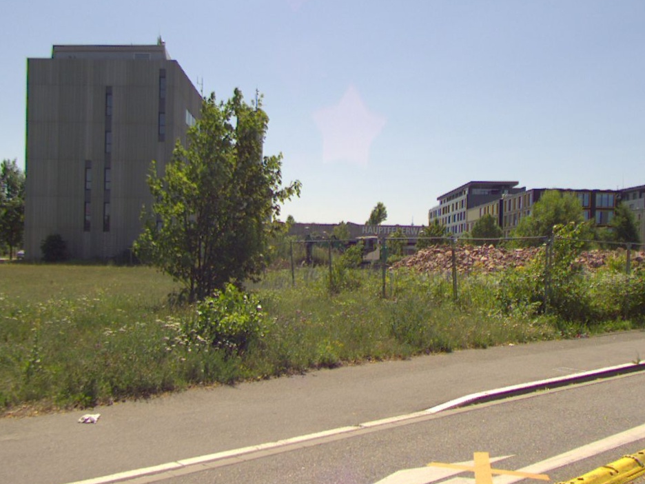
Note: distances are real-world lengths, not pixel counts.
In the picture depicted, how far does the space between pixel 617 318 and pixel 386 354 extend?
28.9 feet

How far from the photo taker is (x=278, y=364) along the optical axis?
865 cm

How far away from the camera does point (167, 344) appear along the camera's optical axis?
836 cm

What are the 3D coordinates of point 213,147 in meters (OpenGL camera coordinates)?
(-2.64, 2.17, -16.40)

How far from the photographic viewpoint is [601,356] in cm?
1097

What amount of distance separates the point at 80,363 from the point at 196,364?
51.7 inches

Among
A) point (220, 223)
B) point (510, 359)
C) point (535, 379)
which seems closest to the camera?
point (535, 379)

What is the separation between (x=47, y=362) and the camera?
25.7 feet

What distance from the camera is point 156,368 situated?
25.0 feet

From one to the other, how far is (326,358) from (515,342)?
4.52 meters

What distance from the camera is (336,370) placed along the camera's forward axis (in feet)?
29.2

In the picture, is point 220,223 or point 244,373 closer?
point 244,373

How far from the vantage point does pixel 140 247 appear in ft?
51.7

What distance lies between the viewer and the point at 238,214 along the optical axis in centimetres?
1829

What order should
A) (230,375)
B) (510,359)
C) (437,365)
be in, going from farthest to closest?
(510,359) > (437,365) > (230,375)

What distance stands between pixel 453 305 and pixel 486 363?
7.64 metres

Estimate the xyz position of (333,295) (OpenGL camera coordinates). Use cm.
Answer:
(30, -154, -2046)

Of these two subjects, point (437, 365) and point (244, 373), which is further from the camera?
point (437, 365)

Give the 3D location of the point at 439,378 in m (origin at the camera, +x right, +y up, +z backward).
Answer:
(1.46, -1.64, -8.58)

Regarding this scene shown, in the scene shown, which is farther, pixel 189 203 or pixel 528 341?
pixel 189 203

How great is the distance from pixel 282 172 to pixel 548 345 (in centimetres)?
780

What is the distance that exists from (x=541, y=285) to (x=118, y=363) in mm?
10111

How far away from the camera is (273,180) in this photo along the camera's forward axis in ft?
55.8
